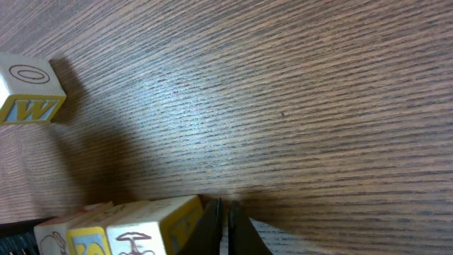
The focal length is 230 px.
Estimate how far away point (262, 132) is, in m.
0.095
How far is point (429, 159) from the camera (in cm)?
7.3
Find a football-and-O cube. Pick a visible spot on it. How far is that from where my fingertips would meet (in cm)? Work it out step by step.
Where the fingertips would meet: pixel (223, 211), depth ~ 9.5 cm
Football-and-O cube: pixel (32, 93), depth ~ 12.7 cm
Forward = object depth - fingertip depth = 12.7 - 9.5 = 3.2 cm
Right of the fingertips ~ -10.8 cm
Down from the fingertips ~ -5.4 cm
Distance = sqrt(forward**2 + right**2 + down**2) = sqrt(3.2**2 + (-10.8)**2 + (-5.4)**2) = 12.5 cm
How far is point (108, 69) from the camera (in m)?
0.128
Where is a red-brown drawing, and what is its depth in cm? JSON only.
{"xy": [131, 236], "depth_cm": 8.9}
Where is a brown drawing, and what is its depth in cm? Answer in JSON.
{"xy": [25, 73], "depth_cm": 13.1}
